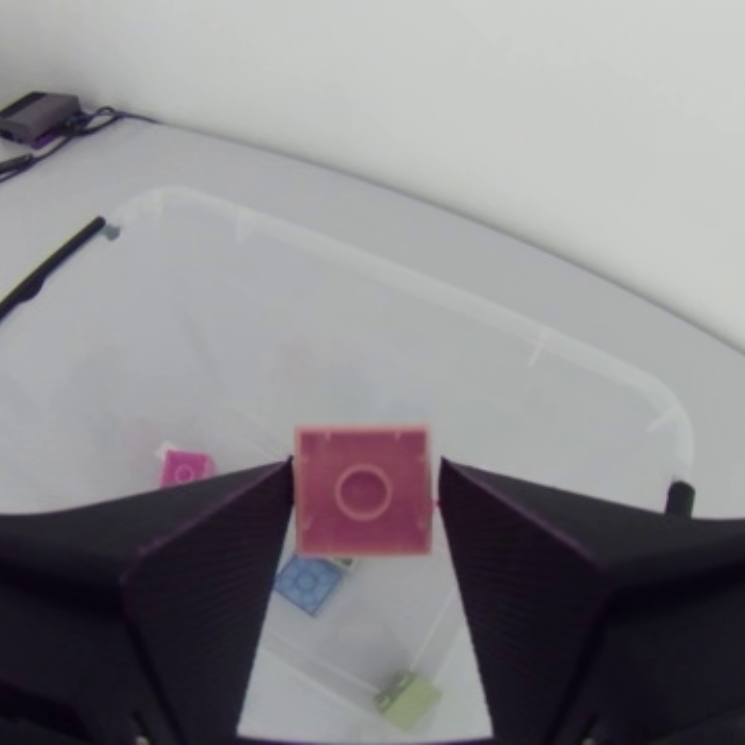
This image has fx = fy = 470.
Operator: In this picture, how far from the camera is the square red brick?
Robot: It's about 12 centimeters away.
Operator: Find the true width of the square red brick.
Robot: Roughly 4 centimeters.
